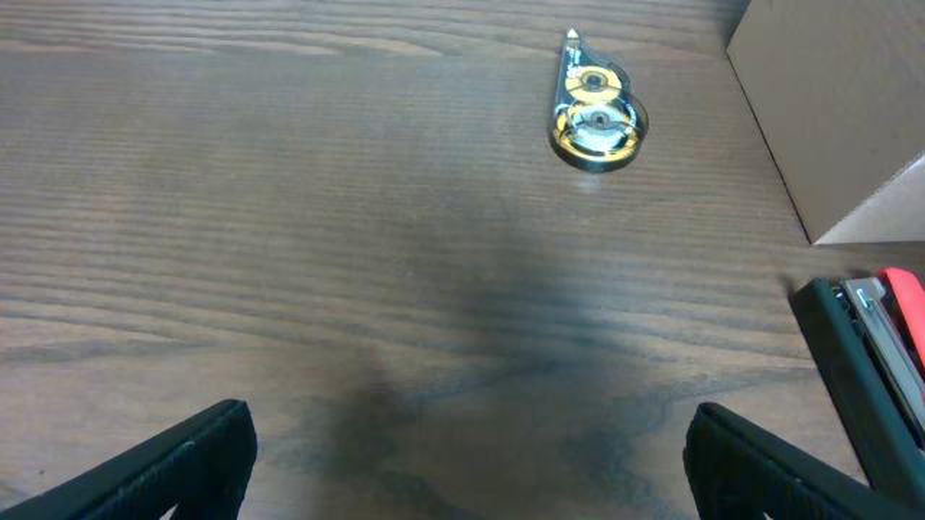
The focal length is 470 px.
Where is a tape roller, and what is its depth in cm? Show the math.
Position in the image: (599, 123)
Edges: (555, 95), (643, 110)
Size in the image = √((643 − 555)² + (110 − 95)²) = 89 px
Physical size ≈ 4.5 cm
Distance from the camera = focal length × physical size / size in the image = 470 × 4.5 / 89 = 23.8 cm
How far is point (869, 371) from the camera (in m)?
0.163
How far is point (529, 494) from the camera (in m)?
0.162
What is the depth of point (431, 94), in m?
0.259
